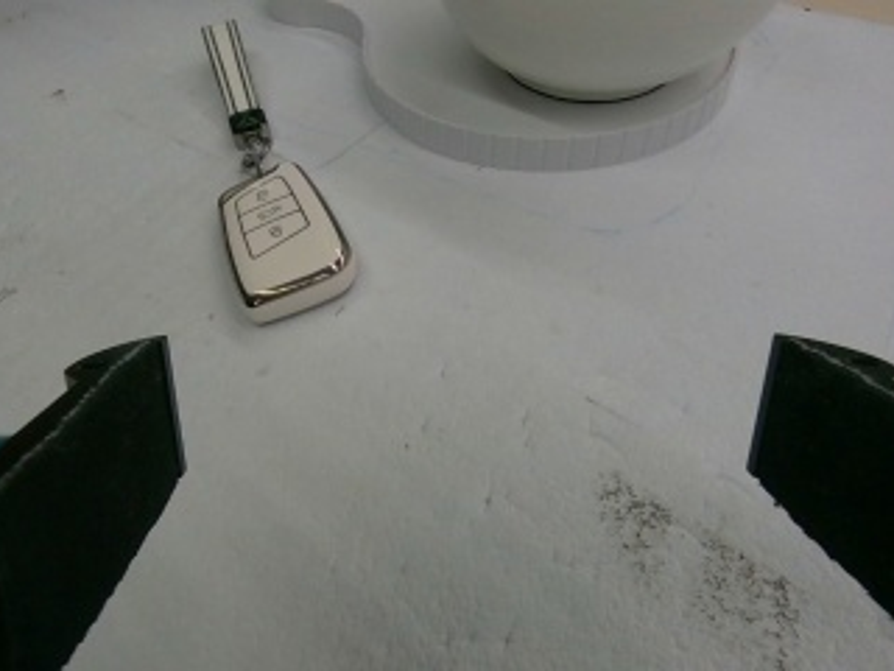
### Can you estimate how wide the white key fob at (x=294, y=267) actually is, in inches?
1.5in

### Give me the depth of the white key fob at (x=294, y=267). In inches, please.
7.7in

